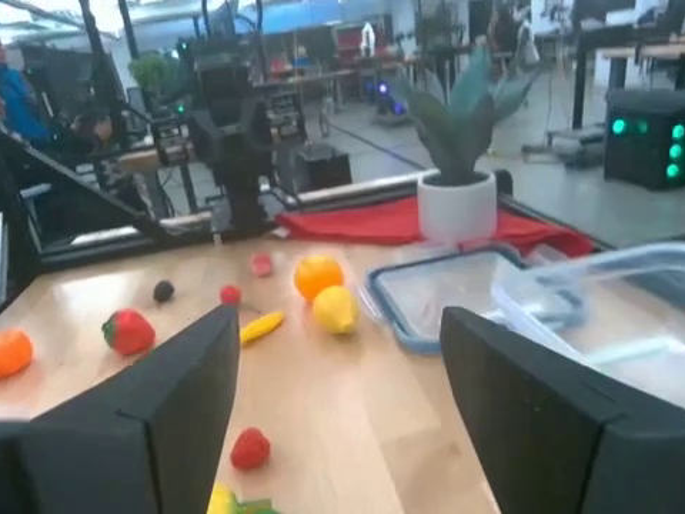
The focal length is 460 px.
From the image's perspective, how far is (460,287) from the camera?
49.3cm

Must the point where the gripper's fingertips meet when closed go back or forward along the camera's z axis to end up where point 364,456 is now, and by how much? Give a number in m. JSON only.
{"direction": "forward", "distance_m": 0.195}

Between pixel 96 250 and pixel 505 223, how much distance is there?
0.622 metres

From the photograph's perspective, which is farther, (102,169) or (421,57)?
(421,57)

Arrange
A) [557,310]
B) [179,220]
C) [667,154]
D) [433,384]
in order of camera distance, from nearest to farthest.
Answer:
[433,384] < [557,310] < [179,220] < [667,154]

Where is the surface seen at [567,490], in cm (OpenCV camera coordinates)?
(3.2, 3.3, 6.9)

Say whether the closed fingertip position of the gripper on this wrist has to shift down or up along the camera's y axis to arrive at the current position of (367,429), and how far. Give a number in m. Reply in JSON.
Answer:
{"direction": "down", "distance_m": 0.102}

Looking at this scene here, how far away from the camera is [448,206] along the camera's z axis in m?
0.589

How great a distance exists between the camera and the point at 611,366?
1.194 feet

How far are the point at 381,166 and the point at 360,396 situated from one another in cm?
321.0

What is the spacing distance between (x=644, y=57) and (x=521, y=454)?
403.6cm

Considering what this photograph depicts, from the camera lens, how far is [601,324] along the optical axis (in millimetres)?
415

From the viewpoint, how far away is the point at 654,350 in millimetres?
374

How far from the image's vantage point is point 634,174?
10.304 feet

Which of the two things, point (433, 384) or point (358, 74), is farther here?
point (358, 74)

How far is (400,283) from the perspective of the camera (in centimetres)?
51.8

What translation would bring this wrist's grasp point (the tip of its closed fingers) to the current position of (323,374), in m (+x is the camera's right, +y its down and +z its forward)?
(-0.018, 0.081, 0.281)

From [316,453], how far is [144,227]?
1.763ft

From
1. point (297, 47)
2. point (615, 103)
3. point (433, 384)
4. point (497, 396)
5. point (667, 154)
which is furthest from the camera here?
point (297, 47)

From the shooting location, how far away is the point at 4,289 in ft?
2.054

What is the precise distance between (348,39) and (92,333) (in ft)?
13.464

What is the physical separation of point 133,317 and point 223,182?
315 millimetres

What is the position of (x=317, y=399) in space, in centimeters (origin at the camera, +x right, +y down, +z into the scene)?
(-2.0, 11.1, 36.4)

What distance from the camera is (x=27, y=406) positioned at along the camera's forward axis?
0.392 m

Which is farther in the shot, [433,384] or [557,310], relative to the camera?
[557,310]

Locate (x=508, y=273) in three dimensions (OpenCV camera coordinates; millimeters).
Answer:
(174, 17, 507)

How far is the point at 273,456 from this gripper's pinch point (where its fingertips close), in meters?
0.239
